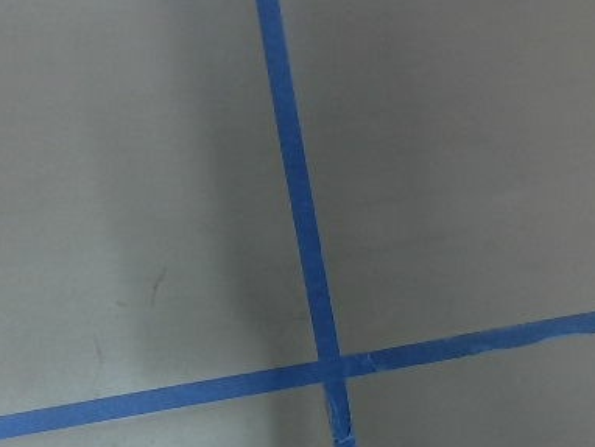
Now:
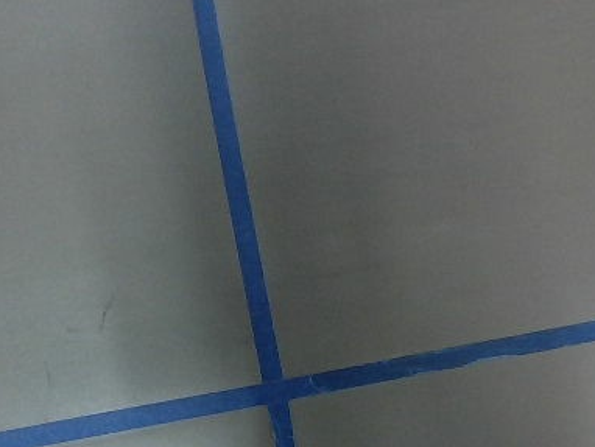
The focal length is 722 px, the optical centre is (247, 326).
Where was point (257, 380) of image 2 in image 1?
[313, 357]
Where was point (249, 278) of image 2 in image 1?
[306, 250]
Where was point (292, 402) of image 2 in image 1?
[349, 380]
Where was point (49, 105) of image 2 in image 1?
[97, 68]
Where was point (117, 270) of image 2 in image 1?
[168, 242]
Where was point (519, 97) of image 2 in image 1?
out of view
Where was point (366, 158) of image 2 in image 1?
[431, 122]
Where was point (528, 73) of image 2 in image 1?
out of view
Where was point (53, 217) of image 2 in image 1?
[103, 186]
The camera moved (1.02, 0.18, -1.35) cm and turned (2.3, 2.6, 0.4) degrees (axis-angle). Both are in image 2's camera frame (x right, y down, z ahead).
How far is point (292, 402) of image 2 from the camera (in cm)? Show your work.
Match in image 1: (349, 380)
Lens distortion: small
Without the rotation = (349, 380) rotated by (-2.3, -2.6, -0.4) degrees = (317, 408)
Disparity in x = 317 - 292 = 25 px
Pixels from centre = 317 - 247 = 70 px
Depth = (focal length * move right - pixels from centre * move ahead) / disparity = (722 * 1.02 - 70 * (-1.35)) / 25 = (736.44 - (-94.5)) / 25 = 830.94 / 25 = 33.2 cm
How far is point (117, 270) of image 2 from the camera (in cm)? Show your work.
Match in image 1: (168, 242)
Lens distortion: small
Without the rotation = (168, 242) rotated by (-2.3, -2.6, -0.4) degrees = (135, 272)
Disparity in x = 135 - 117 = 18 px
Pixels from centre = 135 - 247 = -112 px
Depth = (focal length * move right - pixels from centre * move ahead) / disparity = (722 * 1.02 - (-112) * (-1.35)) / 18 = (736.44 - 151.2) / 18 = 585.24 / 18 = 32.5 cm
